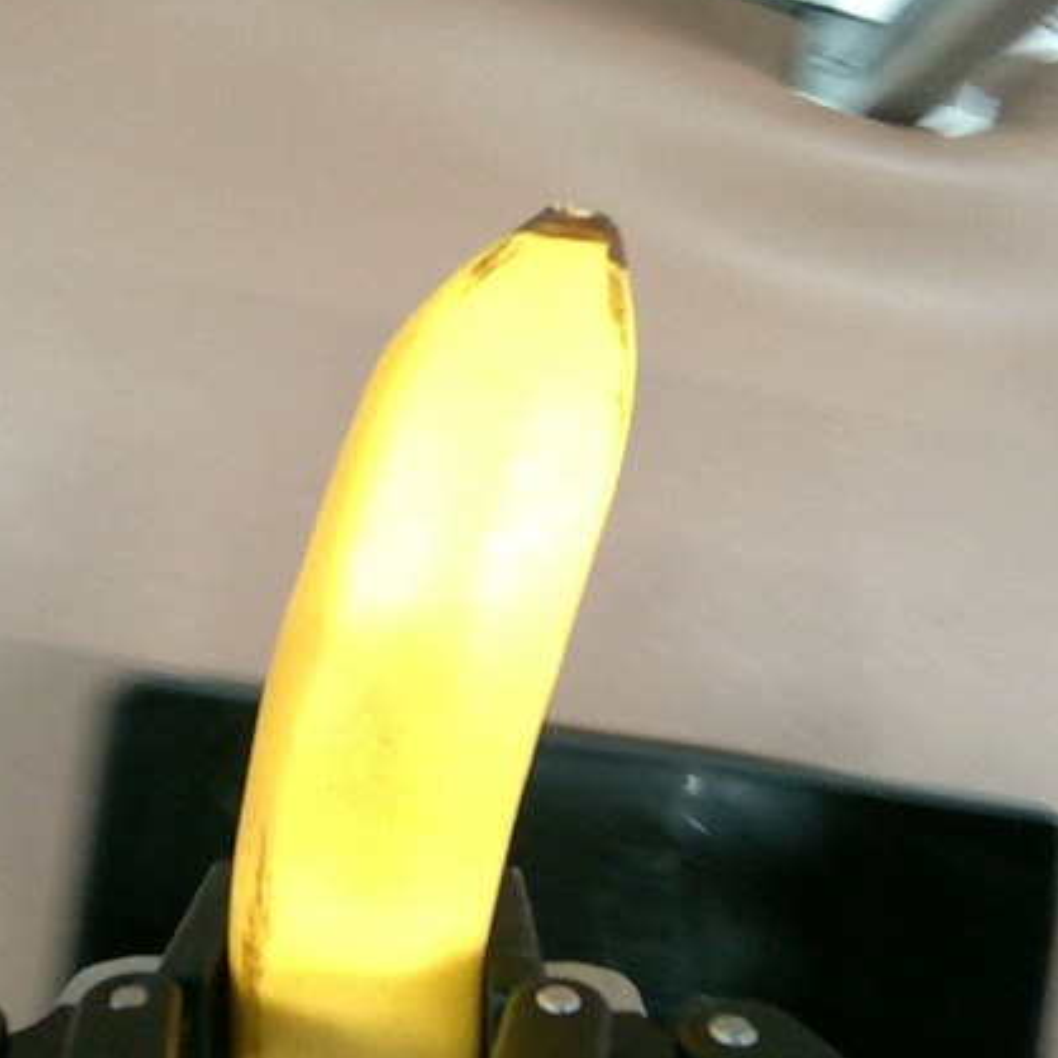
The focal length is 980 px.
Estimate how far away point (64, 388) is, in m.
0.39
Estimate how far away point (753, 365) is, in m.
0.42
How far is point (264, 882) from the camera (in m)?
0.12
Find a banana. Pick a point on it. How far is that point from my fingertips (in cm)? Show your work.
Where the fingertips would meet: at (364, 954), depth ~ 16.4 cm
Banana: at (449, 558), depth ~ 11.8 cm
Forward = object depth - fingertip depth = 11.8 - 16.4 = -4.6 cm
Right of the fingertips ~ 1.3 cm
Down from the fingertips ~ -6.5 cm
Straight-line distance = sqrt(forward**2 + right**2 + down**2) = sqrt((-4.6)**2 + 1.3**2 + (-6.5)**2) = 8.1 cm
